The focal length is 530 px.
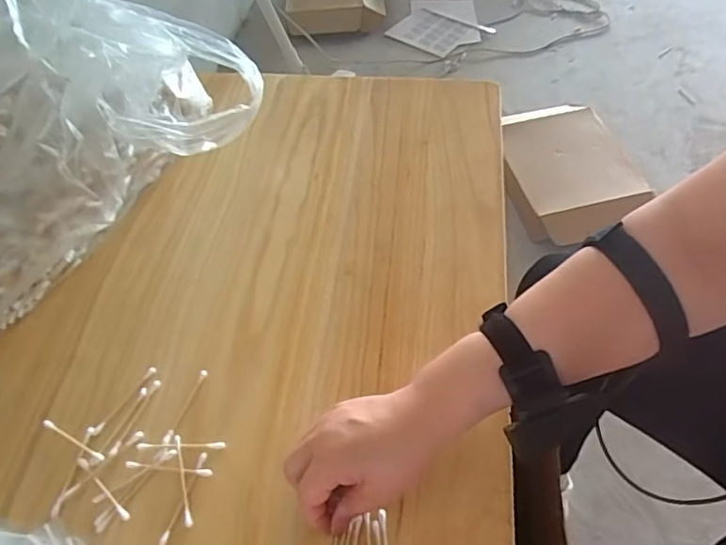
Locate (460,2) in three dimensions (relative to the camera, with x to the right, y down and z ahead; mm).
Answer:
(321, -891, 1762)

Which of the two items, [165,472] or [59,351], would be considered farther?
[59,351]

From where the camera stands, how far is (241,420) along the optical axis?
0.471 meters

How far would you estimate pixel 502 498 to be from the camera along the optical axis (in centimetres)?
41.8

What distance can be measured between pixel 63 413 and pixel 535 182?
983 mm

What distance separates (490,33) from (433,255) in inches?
52.91

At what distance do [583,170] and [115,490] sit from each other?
1082 millimetres

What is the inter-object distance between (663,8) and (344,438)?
6.044ft

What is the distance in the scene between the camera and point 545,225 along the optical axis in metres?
1.132

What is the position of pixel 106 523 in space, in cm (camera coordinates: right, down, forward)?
(-20.2, 19.8, 42.1)

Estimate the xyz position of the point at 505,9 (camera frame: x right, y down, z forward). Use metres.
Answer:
(0.457, -0.844, 1.717)

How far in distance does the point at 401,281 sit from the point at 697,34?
5.168ft

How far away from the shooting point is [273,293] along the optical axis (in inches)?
21.73

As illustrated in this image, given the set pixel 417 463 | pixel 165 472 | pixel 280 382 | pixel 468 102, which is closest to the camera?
pixel 417 463

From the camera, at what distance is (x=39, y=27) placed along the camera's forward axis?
56.8 centimetres

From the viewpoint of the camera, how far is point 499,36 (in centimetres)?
164.7

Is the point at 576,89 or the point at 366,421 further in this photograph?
the point at 576,89

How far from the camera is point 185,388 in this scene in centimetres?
49.0

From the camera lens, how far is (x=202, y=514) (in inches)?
16.63

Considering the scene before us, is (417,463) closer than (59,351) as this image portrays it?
Yes

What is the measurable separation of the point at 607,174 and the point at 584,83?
1.565ft

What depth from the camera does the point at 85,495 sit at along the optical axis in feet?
1.419

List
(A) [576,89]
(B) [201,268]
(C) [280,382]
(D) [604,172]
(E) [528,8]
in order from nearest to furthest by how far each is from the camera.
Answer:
1. (C) [280,382]
2. (B) [201,268]
3. (D) [604,172]
4. (A) [576,89]
5. (E) [528,8]
